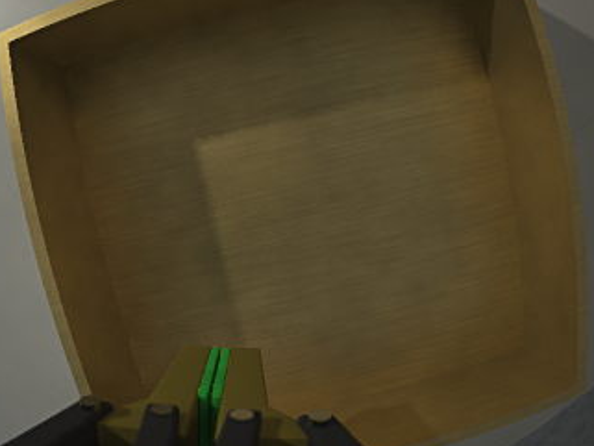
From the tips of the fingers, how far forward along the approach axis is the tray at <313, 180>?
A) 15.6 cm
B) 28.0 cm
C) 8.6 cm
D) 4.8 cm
D)
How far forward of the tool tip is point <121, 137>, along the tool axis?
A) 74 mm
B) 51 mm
B)
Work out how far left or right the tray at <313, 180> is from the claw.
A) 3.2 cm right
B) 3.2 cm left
A)
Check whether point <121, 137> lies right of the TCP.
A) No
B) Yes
A)
